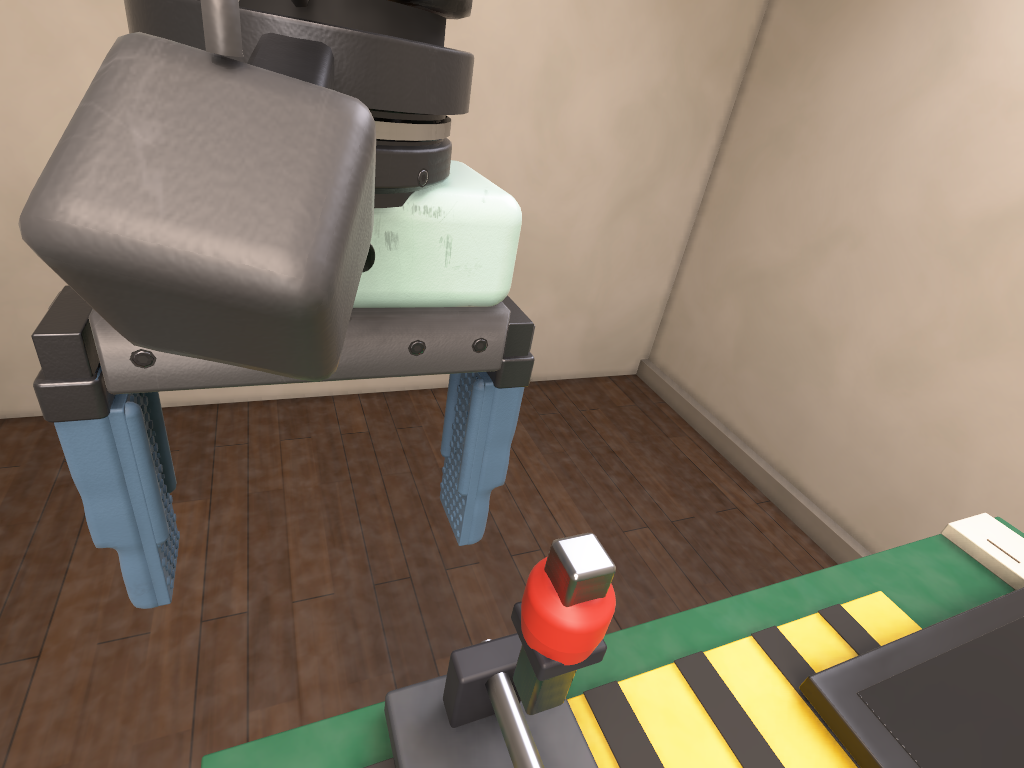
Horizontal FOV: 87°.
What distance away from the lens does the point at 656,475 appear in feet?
6.003

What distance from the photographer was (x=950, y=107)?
1.304 m

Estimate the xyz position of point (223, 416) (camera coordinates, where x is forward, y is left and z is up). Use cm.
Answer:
(171.7, 92.4, -10.4)

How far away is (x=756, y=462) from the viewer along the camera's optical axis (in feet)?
6.089

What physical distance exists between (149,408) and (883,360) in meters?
1.750

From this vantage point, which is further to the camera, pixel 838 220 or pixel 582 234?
pixel 582 234

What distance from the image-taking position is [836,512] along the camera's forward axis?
5.385ft

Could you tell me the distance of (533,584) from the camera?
9.15 inches

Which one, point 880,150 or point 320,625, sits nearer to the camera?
point 320,625

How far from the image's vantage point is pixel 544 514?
158.0 centimetres

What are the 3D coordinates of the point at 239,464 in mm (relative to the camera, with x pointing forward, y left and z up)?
(1548, 787, -233)

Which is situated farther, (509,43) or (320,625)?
(509,43)

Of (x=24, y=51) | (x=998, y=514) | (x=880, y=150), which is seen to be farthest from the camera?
(x=880, y=150)

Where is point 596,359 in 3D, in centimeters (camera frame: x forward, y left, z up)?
(230.2, -36.3, 10.5)

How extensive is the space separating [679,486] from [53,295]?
1914mm

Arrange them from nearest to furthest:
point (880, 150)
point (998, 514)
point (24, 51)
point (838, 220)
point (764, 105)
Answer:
point (24, 51) < point (998, 514) < point (880, 150) < point (838, 220) < point (764, 105)

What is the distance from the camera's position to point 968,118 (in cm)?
127.3

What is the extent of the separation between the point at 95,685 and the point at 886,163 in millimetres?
2176

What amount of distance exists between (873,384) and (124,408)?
1.778 m

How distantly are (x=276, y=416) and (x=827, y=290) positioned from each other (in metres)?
1.777

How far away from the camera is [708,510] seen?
67.67 inches

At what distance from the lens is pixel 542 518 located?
5.135ft

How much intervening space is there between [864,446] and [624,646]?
1.444m
